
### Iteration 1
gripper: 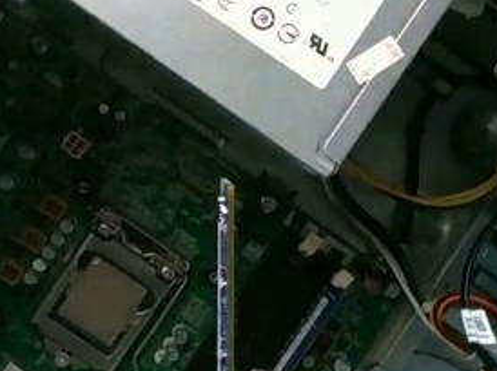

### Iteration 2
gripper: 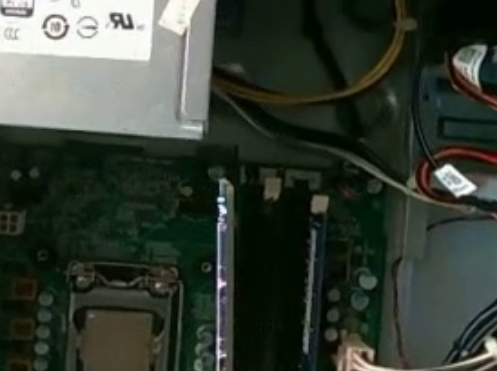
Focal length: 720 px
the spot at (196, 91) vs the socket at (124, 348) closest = The spot at (196, 91)
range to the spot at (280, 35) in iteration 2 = 0.339 meters
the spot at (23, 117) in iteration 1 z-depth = 0.331 meters
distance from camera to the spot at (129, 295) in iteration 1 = 0.335 meters
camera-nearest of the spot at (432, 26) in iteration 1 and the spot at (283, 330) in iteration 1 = The spot at (432, 26) in iteration 1
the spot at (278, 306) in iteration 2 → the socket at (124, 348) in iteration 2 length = 0.072 meters
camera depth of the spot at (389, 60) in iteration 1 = 0.203 meters
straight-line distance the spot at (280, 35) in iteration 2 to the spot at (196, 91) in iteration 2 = 0.164 meters
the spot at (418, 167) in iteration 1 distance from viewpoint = 0.360 meters
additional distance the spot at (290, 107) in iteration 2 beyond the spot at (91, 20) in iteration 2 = 0.155 meters
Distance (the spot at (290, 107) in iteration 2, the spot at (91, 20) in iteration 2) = 0.166 meters
